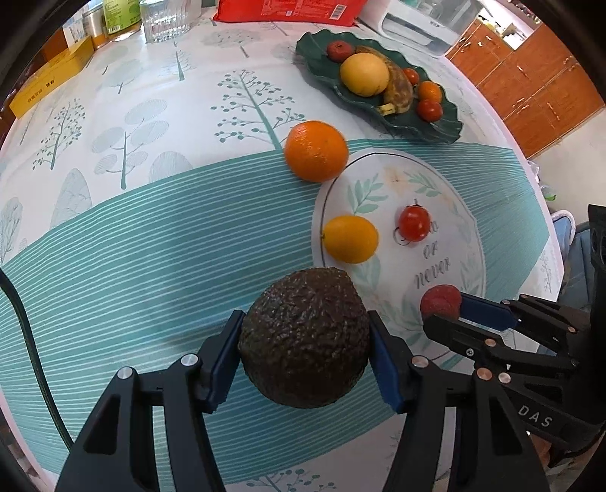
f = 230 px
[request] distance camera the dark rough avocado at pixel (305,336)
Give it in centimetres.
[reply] 7.9cm
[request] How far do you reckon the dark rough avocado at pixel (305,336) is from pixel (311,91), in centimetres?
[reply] 23.7cm
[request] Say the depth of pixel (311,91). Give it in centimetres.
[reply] 20.1cm
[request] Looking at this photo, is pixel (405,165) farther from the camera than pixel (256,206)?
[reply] Yes
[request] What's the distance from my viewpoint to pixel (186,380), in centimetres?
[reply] 6.3cm
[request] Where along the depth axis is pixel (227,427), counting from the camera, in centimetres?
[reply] 11.6cm
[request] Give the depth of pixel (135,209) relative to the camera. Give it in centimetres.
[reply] 13.4cm
